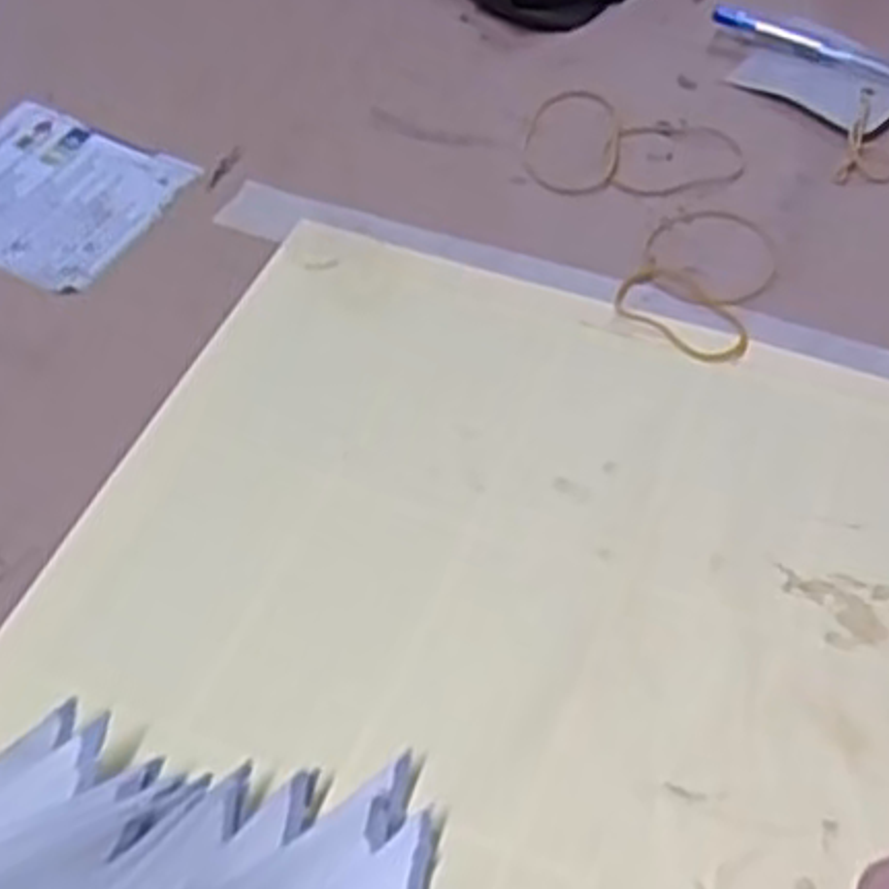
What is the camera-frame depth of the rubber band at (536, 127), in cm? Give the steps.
Edges: (572, 88), (573, 199)
Real size parallel to the image plane ~ 4.2 cm
Apparent size = sqrt((573 - 572)**2 + (199 - 88)**2) = 111 px
Focal length ~ 1340 px
Distance = focal length * real size / apparent size = 1340 * 4.2 / 111 = 50.7 cm
